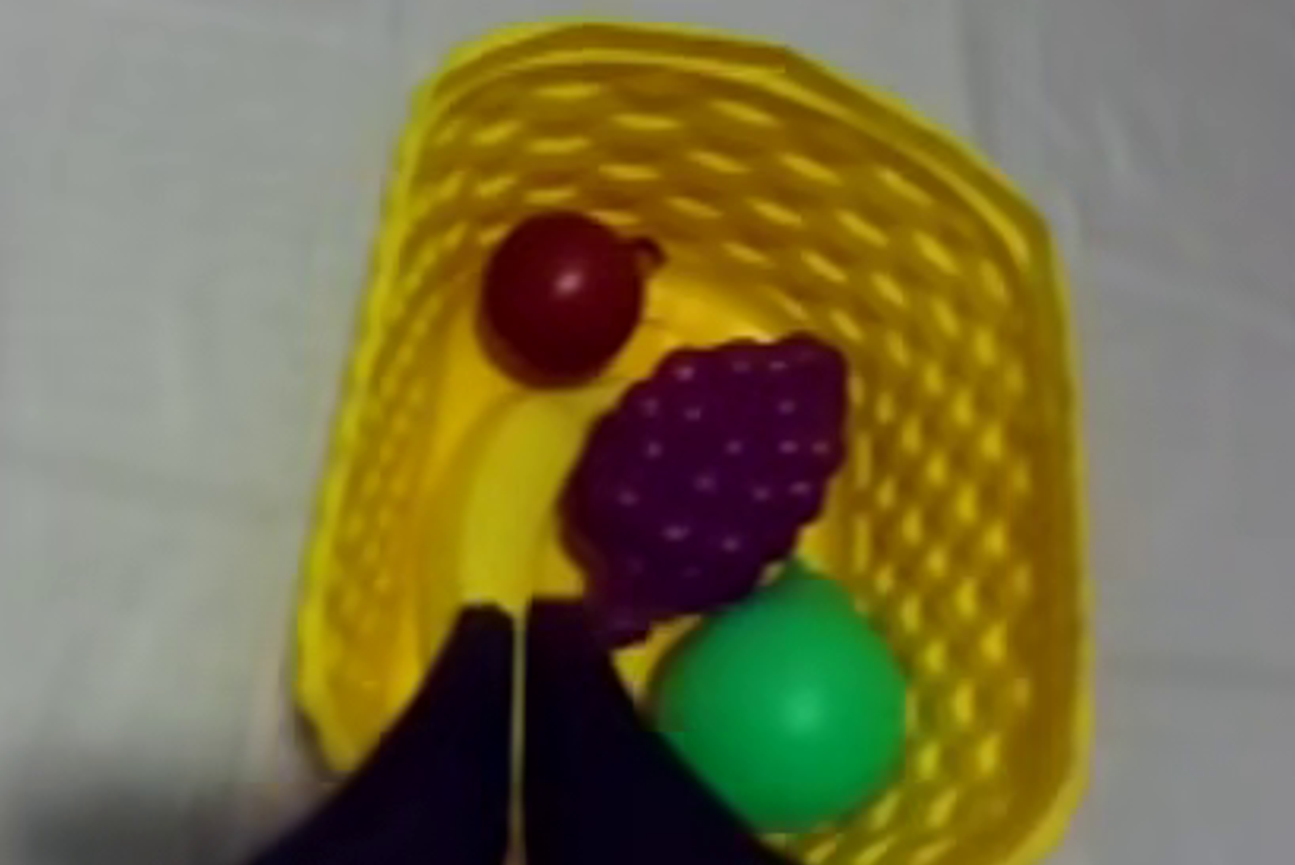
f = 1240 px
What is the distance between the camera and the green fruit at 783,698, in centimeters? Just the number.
28.4

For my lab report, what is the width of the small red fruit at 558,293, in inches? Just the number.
1.7

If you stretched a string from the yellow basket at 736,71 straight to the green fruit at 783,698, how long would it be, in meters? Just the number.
0.160

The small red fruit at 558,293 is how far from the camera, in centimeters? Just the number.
33.7

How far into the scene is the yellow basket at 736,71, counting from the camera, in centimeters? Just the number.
31.5

